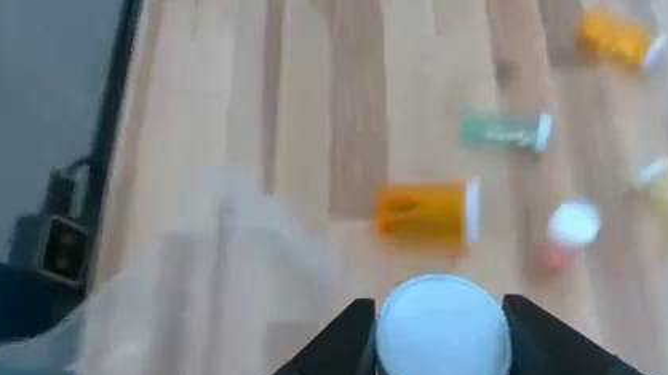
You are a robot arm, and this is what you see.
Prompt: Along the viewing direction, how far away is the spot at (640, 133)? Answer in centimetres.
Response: 36.7

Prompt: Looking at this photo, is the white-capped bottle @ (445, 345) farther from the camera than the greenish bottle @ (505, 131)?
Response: No

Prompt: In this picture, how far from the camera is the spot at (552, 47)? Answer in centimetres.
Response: 41.5

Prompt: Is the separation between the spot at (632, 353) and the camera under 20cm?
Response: No

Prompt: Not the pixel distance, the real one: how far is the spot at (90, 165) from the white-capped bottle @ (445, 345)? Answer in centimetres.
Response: 43.0

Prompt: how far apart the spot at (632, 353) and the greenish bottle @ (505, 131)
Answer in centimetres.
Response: 17.8

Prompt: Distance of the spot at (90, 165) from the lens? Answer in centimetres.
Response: 45.8

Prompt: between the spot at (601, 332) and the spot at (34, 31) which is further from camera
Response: spot at (34, 31)

